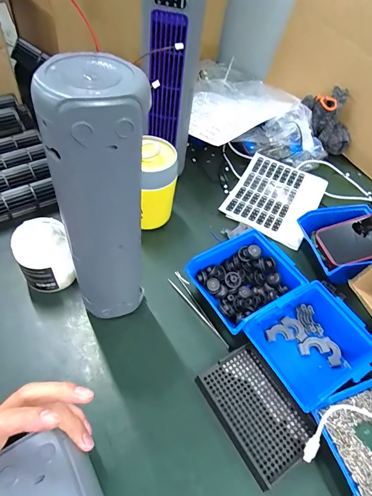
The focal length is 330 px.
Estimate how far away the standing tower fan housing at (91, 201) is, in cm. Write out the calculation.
Edge pixels: (76, 52), (136, 310)
Real size ≈ 29.1 cm
Size in pixels = √((136 - 76)² + (310 - 52)²) = 265 px
Depth = focal length · real size / size in pixels = 330 · 29.1 / 265 = 36.2 cm
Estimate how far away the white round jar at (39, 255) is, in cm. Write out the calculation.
Edge pixels: (33, 218), (52, 292)
Real size ≈ 10.9 cm
Size in pixels = √((52 - 33)² + (292 - 218)²) = 76 px
Depth = focal length · real size / size in pixels = 330 · 10.9 / 76 = 47.3 cm
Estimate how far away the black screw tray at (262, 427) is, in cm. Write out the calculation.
Edge pixels: (225, 357), (293, 465)
Real size ≈ 15.3 cm
Size in pixels = √((293 - 225)² + (465 - 357)²) = 128 px
Depth = focal length · real size / size in pixels = 330 · 15.3 / 128 = 39.4 cm
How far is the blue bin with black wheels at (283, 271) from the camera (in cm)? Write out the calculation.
Edge pixels: (208, 302), (280, 249)
Real size ≈ 13.1 cm
Size in pixels = √((280 - 208)² + (302 - 249)²) = 89 px
Depth = focal length · real size / size in pixels = 330 · 13.1 / 89 = 48.6 cm
